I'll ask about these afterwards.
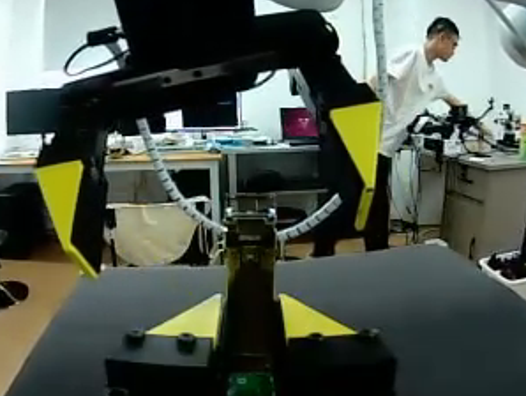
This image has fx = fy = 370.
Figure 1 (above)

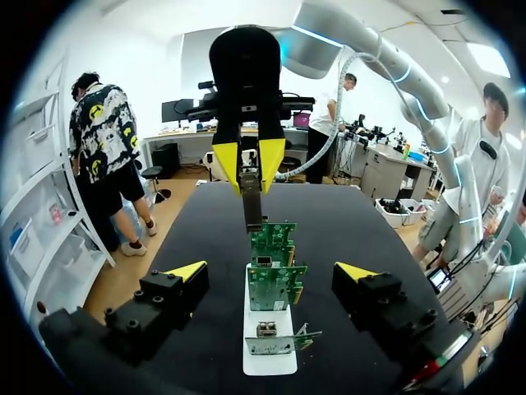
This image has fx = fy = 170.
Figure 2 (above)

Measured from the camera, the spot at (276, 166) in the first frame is 2.72 m away.
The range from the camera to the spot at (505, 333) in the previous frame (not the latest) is 0.39 m.
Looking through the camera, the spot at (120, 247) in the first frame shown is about 1.44 m away.
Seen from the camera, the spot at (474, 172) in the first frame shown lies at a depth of 1.76 m.
